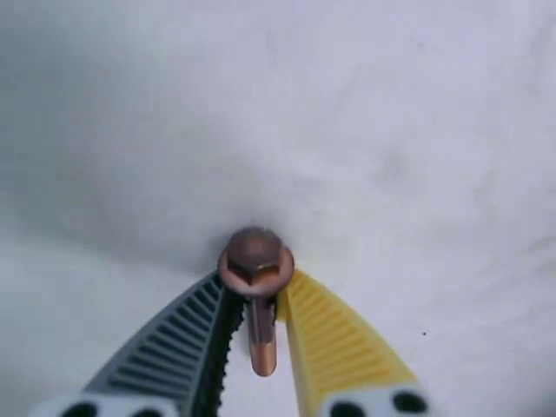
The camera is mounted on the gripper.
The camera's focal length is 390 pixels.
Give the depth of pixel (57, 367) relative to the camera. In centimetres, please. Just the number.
15.1
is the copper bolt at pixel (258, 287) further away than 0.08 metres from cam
yes
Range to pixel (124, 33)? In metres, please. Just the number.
0.081
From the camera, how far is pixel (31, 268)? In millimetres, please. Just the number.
118
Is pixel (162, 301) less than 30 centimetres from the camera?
yes
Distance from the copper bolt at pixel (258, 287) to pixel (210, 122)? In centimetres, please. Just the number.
4.6
